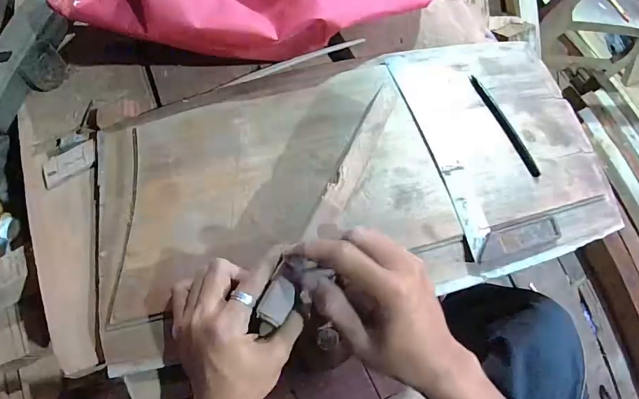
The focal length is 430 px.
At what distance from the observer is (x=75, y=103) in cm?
48.6

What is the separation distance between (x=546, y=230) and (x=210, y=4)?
411mm

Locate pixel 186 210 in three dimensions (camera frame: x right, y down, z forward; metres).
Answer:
(-0.126, 0.009, 0.400)

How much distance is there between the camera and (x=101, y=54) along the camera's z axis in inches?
20.37

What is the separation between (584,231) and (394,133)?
0.786 ft

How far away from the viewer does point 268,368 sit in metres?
0.32

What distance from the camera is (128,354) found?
351 millimetres

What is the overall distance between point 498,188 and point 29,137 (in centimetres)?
56.0

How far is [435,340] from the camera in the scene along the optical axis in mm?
292

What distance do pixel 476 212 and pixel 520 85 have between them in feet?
0.65

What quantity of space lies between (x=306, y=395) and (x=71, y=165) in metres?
0.77

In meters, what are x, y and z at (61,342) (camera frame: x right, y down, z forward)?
(-0.260, 0.141, 0.363)

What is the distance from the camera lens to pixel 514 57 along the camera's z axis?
511 mm

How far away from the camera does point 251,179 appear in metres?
0.41

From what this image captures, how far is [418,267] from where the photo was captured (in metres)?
0.30

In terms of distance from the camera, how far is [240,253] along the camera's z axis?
1.238ft

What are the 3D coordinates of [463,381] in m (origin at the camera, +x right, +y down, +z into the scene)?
(0.116, 0.131, 0.295)
